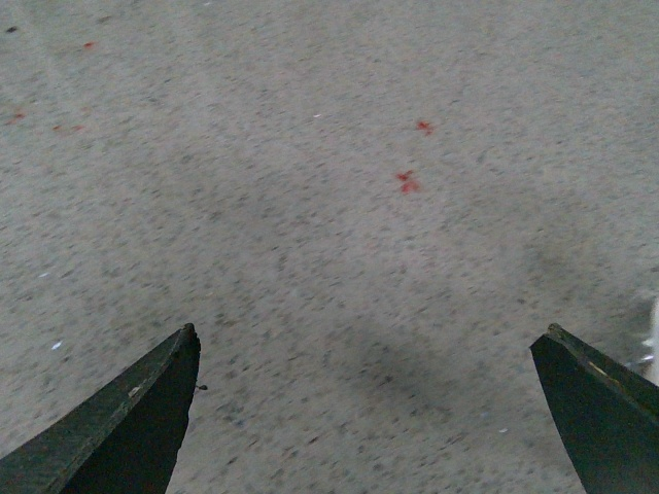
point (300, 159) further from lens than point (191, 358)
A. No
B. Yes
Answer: B
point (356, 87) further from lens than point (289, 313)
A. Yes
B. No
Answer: A
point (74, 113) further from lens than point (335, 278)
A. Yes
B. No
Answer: A
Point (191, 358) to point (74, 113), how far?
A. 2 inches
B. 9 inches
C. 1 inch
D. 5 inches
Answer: B
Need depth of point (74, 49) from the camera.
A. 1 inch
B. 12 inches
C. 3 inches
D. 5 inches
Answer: B
